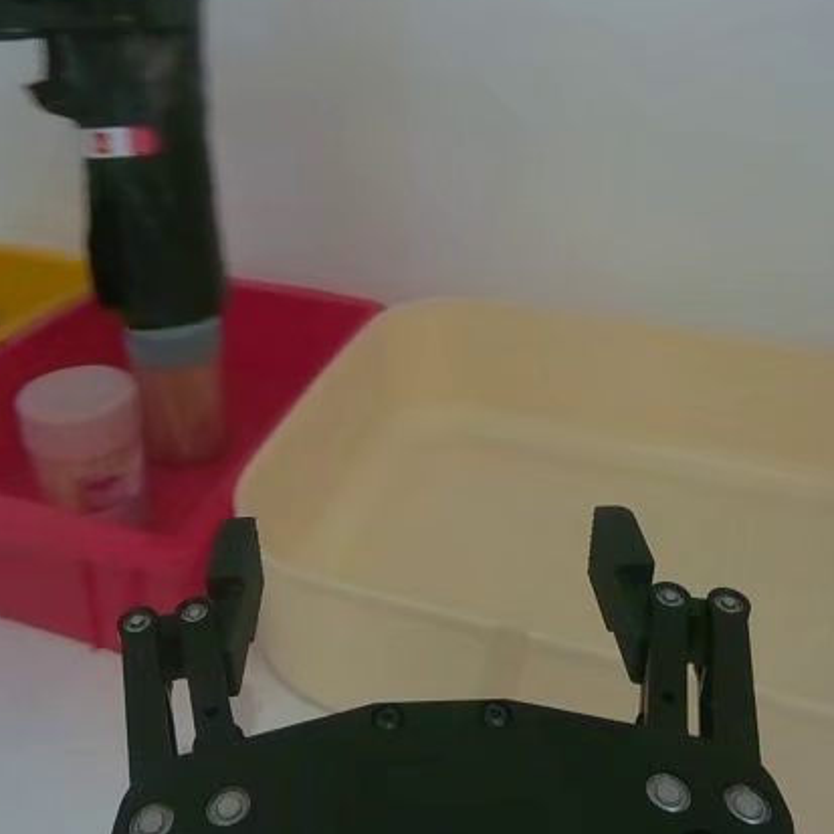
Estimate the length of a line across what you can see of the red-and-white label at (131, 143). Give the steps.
Actual size ≈ 3.1 cm
Endpoints: (83, 143), (160, 143)
Apparent size = 160 − 83 = 77 px
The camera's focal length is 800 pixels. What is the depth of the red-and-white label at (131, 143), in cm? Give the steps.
Depth = focal length × actual size ÷ apparent size = 800 × 3.1 ÷ 77 = 32.2 cm
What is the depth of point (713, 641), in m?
0.139
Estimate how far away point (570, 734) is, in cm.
10.8
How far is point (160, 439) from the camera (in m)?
0.426
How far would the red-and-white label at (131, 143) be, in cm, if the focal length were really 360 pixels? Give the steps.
Depth = focal length × actual size ÷ apparent size = 360 × 3.1 ÷ 77 = 14.5 cm
